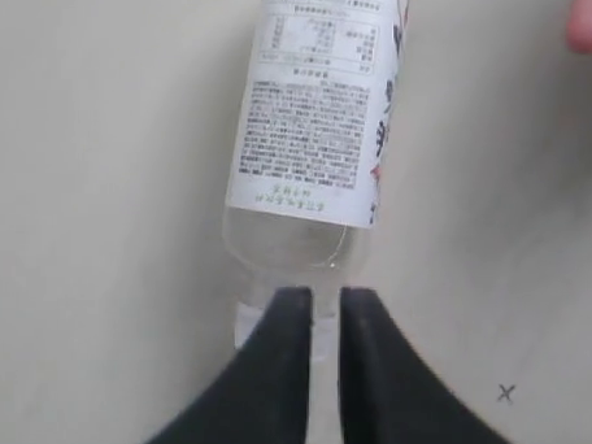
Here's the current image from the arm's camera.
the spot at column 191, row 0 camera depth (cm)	31.7
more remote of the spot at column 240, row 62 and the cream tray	not found
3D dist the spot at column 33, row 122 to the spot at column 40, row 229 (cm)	5.4
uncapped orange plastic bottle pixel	no uncapped orange plastic bottle visible
